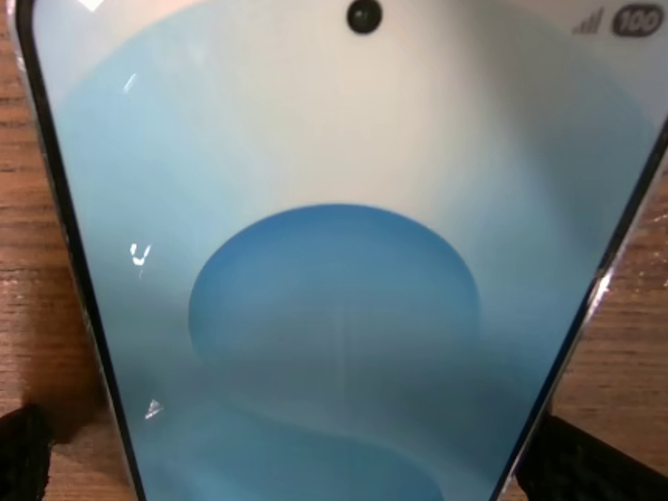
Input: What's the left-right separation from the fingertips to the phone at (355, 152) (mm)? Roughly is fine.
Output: The side-to-side move that centers the gripper on the phone at (355, 152) is 8 mm to the right.
